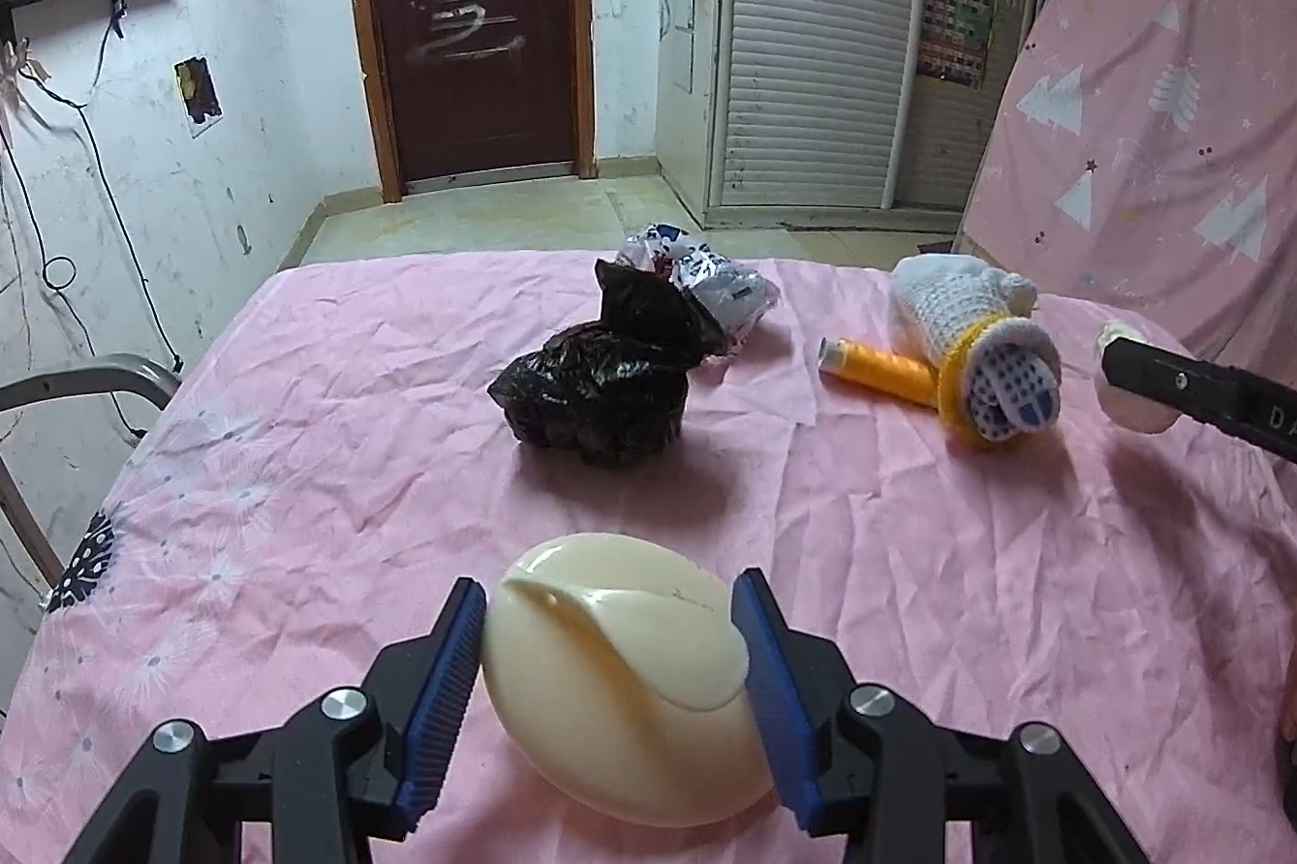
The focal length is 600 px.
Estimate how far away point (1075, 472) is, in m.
0.19
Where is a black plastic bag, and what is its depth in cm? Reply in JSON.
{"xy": [602, 388], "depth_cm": 16.8}
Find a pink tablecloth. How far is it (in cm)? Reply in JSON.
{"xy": [314, 412], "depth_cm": 20.8}
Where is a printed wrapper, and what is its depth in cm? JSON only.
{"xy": [714, 282], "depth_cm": 22.9}
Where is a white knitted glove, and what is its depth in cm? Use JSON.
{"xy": [969, 337], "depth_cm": 17.2}
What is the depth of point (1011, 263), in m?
1.32
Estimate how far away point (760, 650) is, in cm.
9.4
